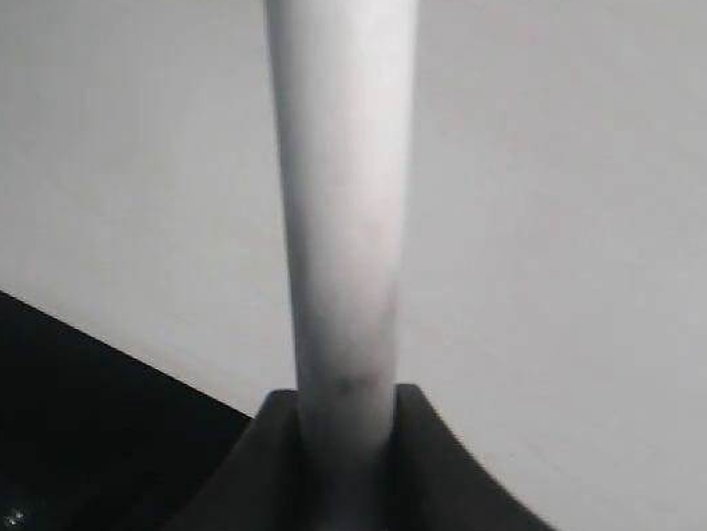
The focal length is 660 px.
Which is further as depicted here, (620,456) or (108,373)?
(108,373)

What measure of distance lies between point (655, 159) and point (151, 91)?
18.3 centimetres

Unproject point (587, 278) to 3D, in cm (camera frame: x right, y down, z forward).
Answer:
(8.4, 0.5, 24.1)

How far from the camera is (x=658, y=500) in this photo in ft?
0.874

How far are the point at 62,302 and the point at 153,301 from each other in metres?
0.047

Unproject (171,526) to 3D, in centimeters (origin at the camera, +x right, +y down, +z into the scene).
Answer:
(-2.1, 3.0, 7.6)

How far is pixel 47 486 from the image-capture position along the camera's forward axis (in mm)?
313

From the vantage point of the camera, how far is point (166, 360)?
298 millimetres

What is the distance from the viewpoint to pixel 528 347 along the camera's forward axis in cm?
25.6

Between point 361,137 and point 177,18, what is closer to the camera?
point 361,137

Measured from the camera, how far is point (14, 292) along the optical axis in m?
0.303

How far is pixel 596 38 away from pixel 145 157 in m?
0.171

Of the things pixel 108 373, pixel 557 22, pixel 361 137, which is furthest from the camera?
pixel 108 373

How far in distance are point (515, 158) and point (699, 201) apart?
0.200 feet

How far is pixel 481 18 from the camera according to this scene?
0.216 metres

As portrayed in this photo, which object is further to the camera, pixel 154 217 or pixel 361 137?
pixel 154 217

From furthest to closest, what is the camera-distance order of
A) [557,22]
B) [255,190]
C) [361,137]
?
[255,190] > [557,22] > [361,137]

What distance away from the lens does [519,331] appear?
10.03 inches

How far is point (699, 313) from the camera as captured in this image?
0.237m

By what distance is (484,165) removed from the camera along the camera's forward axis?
23.4 centimetres

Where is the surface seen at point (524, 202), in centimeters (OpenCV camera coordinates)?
(6.1, -2.2, 23.6)

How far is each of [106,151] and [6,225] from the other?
6.6 centimetres
